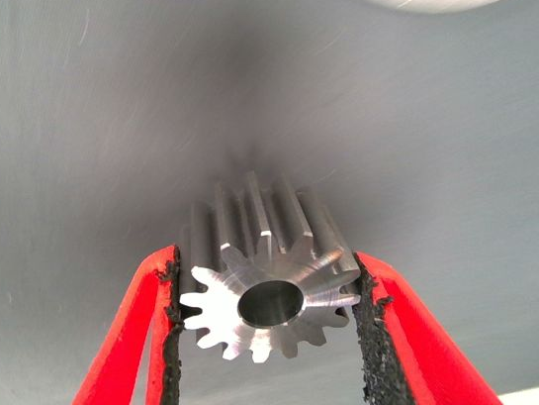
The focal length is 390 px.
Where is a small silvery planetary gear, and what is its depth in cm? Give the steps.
Location: (272, 261)
Edge pixels: (183, 267), (357, 267)
Apparent size = 357 − 183 = 174 px
Physical size ≈ 3.8 cm
Distance from the camera = focal length × physical size ÷ apparent size = 390 × 3.8 ÷ 174 = 8.5 cm
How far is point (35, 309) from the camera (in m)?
0.144
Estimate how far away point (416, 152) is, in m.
0.142
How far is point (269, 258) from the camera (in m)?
0.080
